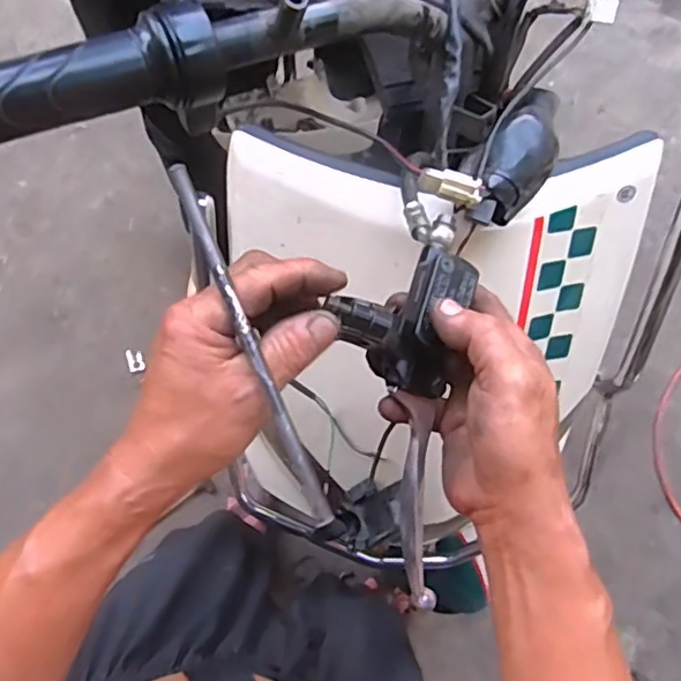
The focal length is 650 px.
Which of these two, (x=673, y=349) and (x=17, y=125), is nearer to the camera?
(x=17, y=125)

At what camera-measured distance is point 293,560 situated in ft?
4.09

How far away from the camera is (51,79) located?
0.28 m

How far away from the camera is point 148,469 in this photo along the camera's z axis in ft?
0.97

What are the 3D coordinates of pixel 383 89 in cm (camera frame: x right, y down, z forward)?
(3.4, -19.8, 51.7)

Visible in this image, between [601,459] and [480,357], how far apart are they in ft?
3.63

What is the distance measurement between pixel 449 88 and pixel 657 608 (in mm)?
1219

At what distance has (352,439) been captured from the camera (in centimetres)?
58.6

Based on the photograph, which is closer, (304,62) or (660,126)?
(304,62)

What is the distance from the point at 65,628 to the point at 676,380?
1326 mm

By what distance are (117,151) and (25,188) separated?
240 millimetres

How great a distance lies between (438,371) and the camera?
36.8cm

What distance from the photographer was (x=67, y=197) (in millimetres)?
1412

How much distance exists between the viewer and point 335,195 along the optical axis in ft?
1.63

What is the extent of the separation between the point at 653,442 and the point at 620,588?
11.63 inches

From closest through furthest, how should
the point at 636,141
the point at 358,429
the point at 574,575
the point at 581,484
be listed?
the point at 574,575 → the point at 636,141 → the point at 358,429 → the point at 581,484

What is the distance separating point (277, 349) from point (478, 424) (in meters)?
0.10

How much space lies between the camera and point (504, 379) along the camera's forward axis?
0.31 metres

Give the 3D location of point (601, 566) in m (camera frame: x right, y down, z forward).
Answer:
(0.507, 0.438, 1.269)

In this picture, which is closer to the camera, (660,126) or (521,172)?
(521,172)

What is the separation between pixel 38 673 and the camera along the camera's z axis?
30.0cm

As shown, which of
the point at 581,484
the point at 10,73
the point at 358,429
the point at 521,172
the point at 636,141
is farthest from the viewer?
the point at 581,484

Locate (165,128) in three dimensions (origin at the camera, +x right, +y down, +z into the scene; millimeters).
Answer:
(-283, -342, 1048)
